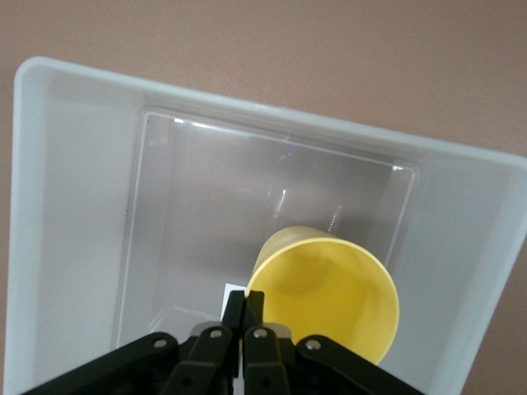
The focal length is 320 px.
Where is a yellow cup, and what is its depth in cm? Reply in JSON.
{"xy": [328, 290], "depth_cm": 22.5}
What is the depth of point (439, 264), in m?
0.19
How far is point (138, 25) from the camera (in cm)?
23.5
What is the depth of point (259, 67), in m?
0.23
